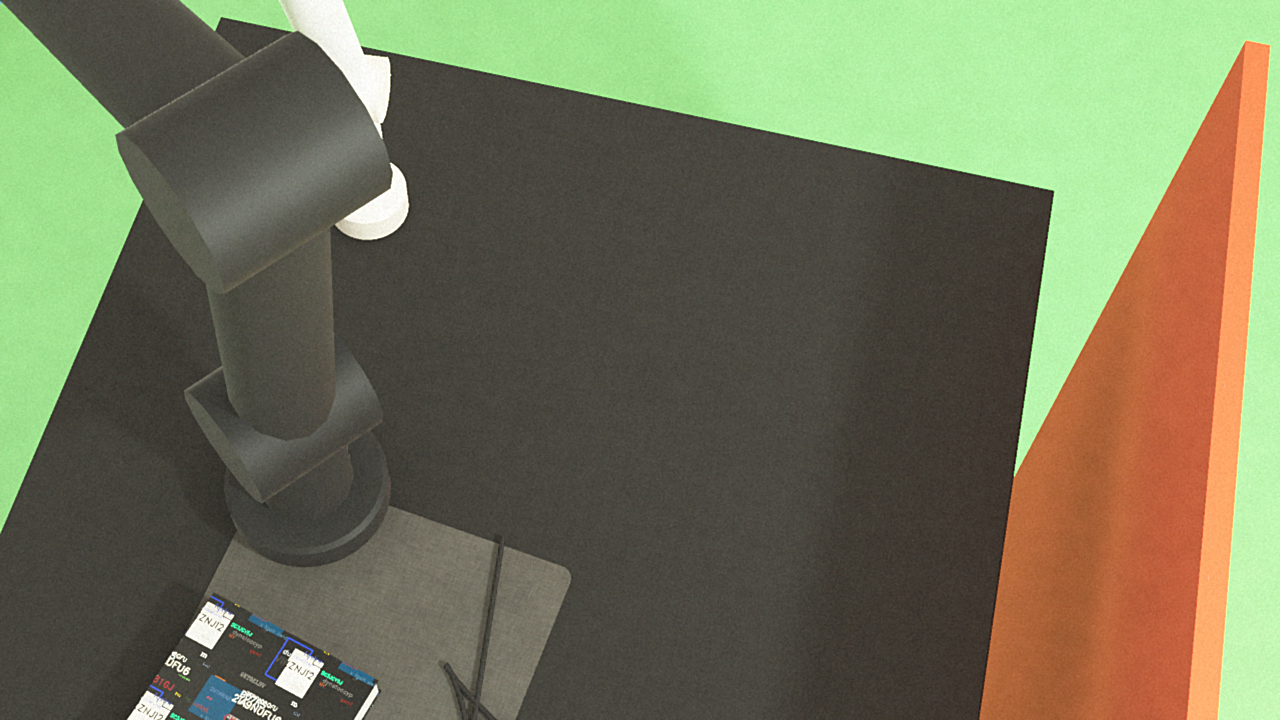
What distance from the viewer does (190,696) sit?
4.596ft

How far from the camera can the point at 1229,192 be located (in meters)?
1.412

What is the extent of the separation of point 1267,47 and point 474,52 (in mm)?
1587

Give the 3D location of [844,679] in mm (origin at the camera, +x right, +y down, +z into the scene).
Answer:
(164, 256, 1456)

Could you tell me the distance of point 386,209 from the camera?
5.270 feet

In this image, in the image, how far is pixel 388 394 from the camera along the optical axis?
1.560 m

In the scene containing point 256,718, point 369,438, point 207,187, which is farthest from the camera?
point 369,438

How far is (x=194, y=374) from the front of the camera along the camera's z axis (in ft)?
5.125

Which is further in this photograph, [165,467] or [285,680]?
[165,467]

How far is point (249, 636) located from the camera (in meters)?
1.425

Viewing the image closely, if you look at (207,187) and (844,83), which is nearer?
(207,187)

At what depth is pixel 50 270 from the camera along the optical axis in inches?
103.50

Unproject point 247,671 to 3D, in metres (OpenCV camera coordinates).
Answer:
(-0.304, 0.242, 1.412)

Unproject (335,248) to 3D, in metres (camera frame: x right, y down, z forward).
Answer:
(-0.272, -0.100, 1.626)

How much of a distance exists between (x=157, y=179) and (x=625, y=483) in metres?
0.665

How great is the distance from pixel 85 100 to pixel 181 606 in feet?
4.960

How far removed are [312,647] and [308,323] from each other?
384 millimetres

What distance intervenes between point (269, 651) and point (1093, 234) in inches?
66.03

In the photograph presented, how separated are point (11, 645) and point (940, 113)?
1.787m

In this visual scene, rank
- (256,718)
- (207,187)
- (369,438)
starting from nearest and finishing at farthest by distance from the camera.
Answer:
(207,187) < (256,718) < (369,438)

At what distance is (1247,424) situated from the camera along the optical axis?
2585 mm

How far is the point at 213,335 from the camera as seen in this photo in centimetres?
158.0

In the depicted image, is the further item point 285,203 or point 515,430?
point 515,430
